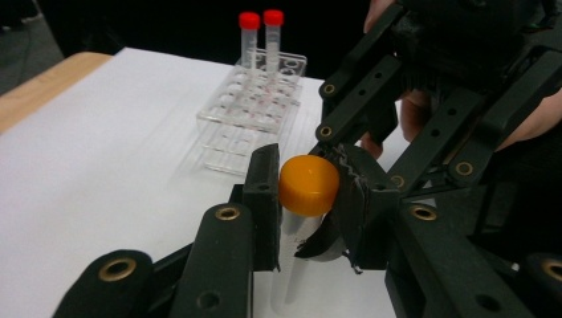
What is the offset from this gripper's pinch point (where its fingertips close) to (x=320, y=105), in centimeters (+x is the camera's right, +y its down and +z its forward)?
(4.7, -8.6, 30.5)

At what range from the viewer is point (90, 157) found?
12.59 inches

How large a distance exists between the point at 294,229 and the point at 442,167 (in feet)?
0.19

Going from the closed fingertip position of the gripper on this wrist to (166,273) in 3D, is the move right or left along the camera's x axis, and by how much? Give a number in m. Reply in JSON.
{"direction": "left", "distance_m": 0.036}

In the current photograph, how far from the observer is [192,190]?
29.7 centimetres

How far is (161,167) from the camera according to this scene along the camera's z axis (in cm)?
31.6

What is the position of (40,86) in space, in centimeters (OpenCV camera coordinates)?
(-37.1, -11.3, 44.0)

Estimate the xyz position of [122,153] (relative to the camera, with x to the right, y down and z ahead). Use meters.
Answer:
(-0.181, -0.008, 0.327)

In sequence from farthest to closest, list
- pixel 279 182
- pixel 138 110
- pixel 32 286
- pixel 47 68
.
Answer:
1. pixel 47 68
2. pixel 138 110
3. pixel 32 286
4. pixel 279 182

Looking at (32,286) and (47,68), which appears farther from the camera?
(47,68)

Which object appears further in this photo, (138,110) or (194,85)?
(194,85)

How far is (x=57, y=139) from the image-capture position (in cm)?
33.5

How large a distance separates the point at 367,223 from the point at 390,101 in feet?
0.28

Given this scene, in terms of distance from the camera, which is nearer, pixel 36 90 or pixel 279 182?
pixel 279 182

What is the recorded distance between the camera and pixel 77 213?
26.8cm

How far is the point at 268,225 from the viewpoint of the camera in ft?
0.25

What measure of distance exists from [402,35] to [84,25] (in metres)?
1.49

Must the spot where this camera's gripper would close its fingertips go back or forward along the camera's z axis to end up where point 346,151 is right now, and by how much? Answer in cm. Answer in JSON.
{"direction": "back", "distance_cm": 2.1}

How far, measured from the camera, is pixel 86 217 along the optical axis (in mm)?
265

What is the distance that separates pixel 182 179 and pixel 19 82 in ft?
5.86

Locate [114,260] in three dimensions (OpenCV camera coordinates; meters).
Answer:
(-0.035, 0.021, 0.060)

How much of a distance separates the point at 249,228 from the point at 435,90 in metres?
0.11

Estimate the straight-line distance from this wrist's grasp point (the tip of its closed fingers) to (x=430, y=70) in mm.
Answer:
74

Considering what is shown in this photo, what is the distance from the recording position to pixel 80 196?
0.28m

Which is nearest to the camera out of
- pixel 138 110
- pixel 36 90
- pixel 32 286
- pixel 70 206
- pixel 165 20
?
pixel 32 286

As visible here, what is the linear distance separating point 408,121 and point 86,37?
1.50 metres

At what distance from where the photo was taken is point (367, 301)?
0.23 meters
